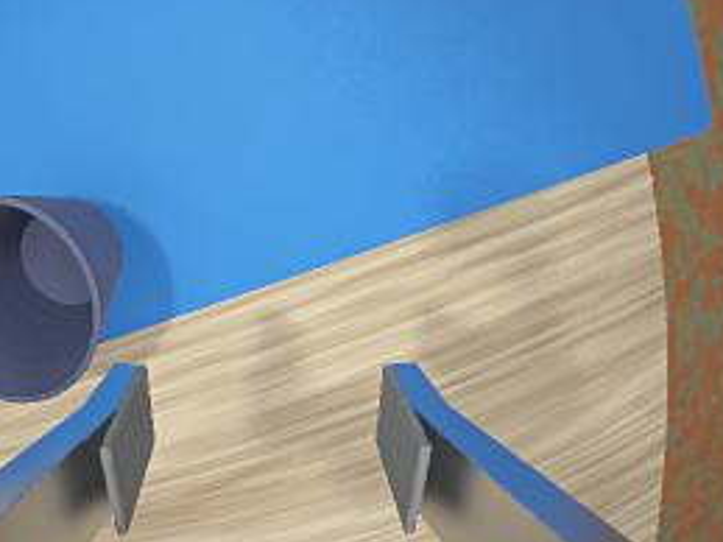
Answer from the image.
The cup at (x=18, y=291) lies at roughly 23.6 cm from the camera.
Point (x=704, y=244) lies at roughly 111.8 cm from the camera.
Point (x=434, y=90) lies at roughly 26.7 cm from the camera.
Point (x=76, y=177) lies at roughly 24.4 cm from the camera.
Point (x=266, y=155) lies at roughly 26.0 cm from the camera.
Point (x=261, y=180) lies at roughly 26.3 cm from the camera.
